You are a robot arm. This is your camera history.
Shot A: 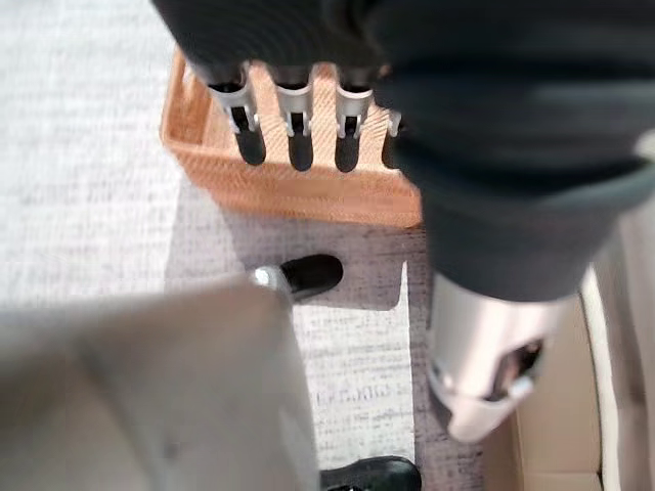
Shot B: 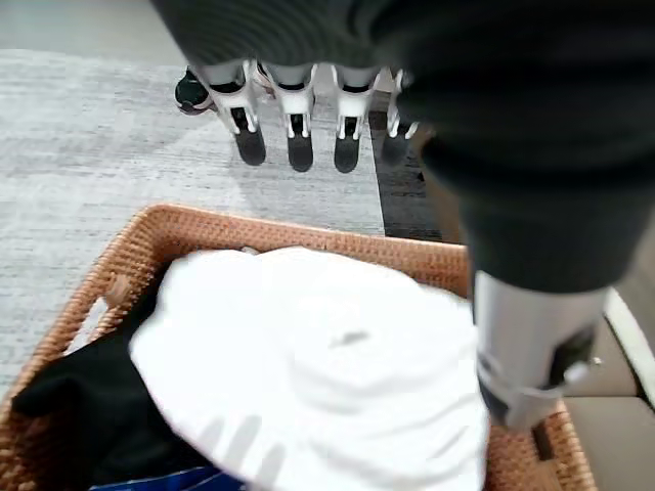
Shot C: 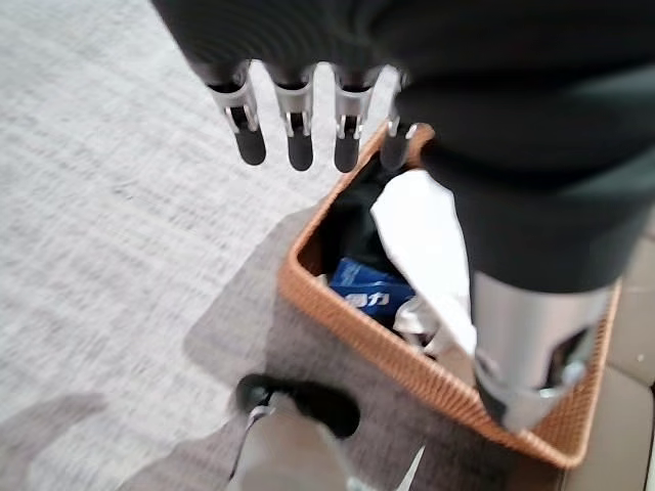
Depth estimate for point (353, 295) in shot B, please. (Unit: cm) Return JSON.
{"answer_cm": 27.1}
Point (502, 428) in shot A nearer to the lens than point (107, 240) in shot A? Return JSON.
{"answer": true}
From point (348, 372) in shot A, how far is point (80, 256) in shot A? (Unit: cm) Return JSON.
{"answer_cm": 51.1}
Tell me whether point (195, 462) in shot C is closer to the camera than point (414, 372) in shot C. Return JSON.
{"answer": false}
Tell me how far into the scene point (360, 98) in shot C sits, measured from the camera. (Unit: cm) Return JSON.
{"answer_cm": 13.4}
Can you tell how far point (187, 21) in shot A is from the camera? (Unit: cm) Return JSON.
{"answer_cm": 7.2}
